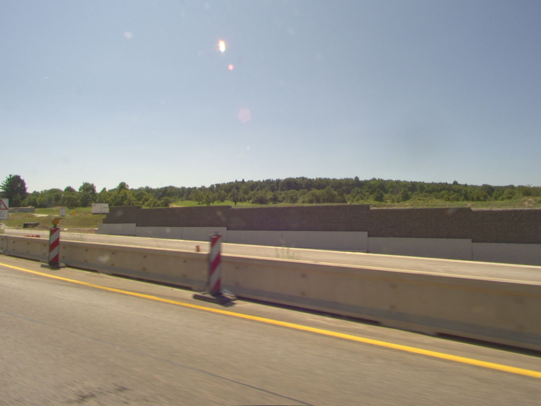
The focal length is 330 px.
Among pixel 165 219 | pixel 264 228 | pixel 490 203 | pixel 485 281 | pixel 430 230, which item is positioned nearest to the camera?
pixel 485 281

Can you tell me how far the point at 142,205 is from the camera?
59.0 m

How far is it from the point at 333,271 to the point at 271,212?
24864mm

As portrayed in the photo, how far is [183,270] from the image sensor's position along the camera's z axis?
7436mm

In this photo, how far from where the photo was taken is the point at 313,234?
132 ft

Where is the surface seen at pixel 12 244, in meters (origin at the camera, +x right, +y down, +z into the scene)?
(-10.68, 1.63, 13.70)

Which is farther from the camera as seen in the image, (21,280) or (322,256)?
(322,256)

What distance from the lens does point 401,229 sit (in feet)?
117

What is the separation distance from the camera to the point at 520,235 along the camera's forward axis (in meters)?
30.2

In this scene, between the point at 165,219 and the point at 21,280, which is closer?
the point at 21,280

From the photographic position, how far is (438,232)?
33713 millimetres

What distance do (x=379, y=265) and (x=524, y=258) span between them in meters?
16.2

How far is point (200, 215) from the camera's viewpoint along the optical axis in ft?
166

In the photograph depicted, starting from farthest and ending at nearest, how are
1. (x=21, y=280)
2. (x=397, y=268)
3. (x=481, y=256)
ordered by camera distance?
(x=481, y=256), (x=397, y=268), (x=21, y=280)

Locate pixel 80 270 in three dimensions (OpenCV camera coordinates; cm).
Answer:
(-558, 191, 974)

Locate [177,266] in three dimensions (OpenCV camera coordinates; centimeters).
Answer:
(-214, 139, 758)

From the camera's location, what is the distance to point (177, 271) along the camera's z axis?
7568mm

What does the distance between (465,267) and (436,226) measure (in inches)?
393

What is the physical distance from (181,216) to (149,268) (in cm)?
4582

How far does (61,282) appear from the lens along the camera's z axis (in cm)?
786

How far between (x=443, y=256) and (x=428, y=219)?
385cm

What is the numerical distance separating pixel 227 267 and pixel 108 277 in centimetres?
389

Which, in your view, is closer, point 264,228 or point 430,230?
point 430,230
